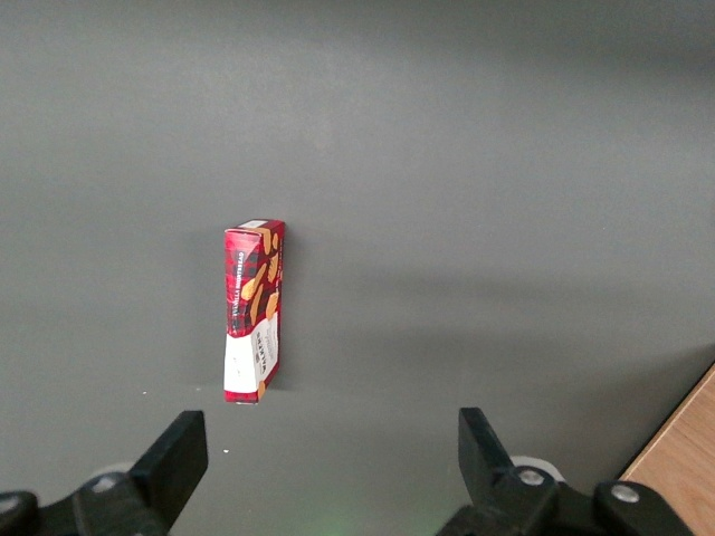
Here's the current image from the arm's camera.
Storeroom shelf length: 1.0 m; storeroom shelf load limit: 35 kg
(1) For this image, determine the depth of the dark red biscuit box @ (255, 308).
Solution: 47.0 centimetres
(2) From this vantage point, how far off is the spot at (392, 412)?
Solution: 59.9 centimetres
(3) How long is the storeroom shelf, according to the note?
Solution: The storeroom shelf is 1.0 m long.
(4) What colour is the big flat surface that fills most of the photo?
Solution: The surface is grey.
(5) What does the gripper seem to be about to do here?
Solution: It seems to be getting ready to pick up the small package in front of it.
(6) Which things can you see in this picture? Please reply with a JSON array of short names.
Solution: ["red and white box with nuts or biscuits pictured on it", "two black gripper fingers", "grey surface", "wooden panel corner"]
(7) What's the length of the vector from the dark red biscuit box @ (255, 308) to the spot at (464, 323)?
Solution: 26.7 centimetres
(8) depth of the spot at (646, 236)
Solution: 53.0 centimetres
